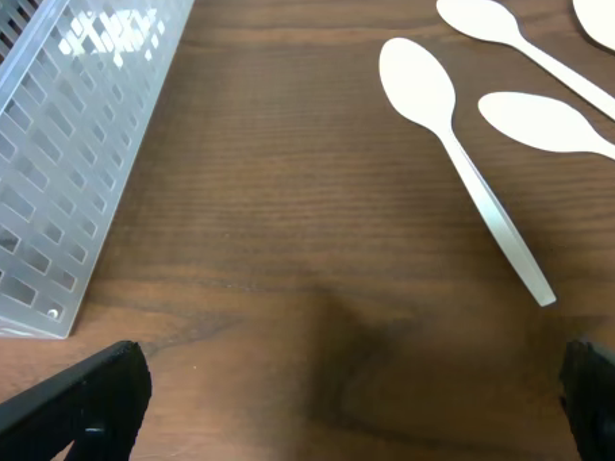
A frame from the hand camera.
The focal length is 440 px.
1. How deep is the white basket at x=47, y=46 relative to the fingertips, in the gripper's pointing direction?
Approximately 11.6 cm.
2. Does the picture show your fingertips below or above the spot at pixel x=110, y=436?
In the picture, the fingertips are above the spot at pixel x=110, y=436.
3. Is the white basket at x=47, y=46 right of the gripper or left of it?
I'm going with left.
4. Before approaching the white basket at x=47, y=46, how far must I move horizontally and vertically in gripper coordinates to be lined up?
Move 12.2 cm to the left and 6.0 cm up.
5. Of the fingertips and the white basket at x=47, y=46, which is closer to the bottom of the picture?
The fingertips are closer to the bottom edge than the white basket at x=47, y=46.
